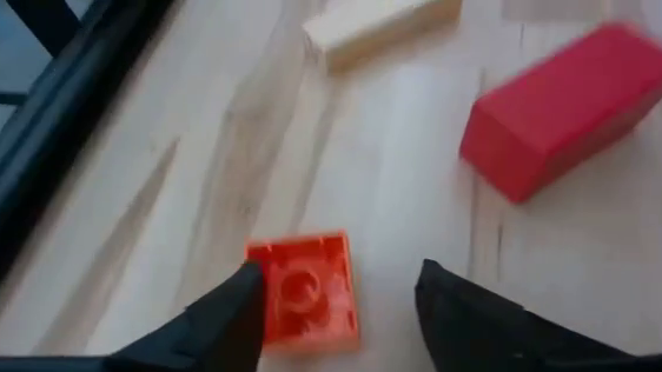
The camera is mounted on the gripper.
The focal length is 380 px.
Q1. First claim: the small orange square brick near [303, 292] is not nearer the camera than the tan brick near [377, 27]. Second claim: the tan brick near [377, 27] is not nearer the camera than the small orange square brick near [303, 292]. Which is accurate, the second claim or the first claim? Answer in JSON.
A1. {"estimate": "the second claim"}

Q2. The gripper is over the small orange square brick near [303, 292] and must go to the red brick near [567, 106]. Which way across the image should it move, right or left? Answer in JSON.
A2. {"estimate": "right"}

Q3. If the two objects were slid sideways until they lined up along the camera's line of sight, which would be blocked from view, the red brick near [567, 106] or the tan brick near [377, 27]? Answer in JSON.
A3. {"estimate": "the tan brick"}

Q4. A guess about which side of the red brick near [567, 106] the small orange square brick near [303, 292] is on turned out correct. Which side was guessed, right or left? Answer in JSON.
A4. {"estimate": "left"}

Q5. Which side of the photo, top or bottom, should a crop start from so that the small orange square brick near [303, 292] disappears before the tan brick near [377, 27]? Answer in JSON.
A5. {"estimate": "bottom"}

